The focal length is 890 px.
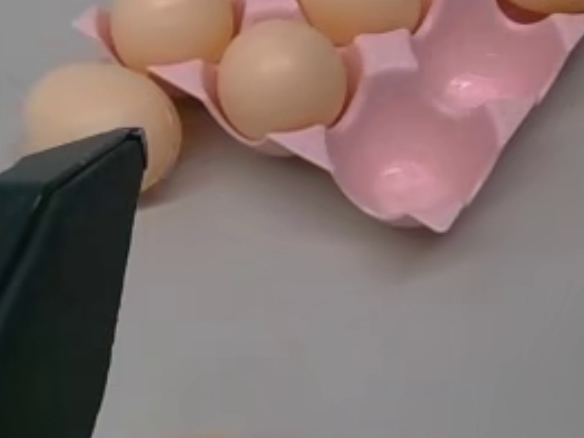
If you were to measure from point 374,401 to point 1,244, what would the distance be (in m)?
0.169

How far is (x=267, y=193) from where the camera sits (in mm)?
273

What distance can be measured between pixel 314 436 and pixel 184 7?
0.128 m

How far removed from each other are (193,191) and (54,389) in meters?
0.196

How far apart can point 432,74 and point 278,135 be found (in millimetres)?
66

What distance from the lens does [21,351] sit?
0.071 m

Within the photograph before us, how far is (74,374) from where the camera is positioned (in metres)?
0.083

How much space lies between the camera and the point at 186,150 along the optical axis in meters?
0.283

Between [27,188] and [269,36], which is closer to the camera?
[27,188]

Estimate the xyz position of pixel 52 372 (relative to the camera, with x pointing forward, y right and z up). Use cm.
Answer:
(7.8, -2.0, -1.3)

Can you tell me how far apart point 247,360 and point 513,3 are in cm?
14.4

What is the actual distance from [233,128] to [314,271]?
47 millimetres

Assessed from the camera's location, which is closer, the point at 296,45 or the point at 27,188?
the point at 27,188

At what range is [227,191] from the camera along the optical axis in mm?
272

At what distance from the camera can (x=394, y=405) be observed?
9.03 inches

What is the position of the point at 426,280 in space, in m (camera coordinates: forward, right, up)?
(0.253, 0.038, -0.017)

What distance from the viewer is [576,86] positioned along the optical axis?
304 millimetres

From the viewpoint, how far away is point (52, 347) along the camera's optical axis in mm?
77

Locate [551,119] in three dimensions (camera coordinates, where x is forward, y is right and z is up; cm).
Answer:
(29.4, 8.8, 3.4)

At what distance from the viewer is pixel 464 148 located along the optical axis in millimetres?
258
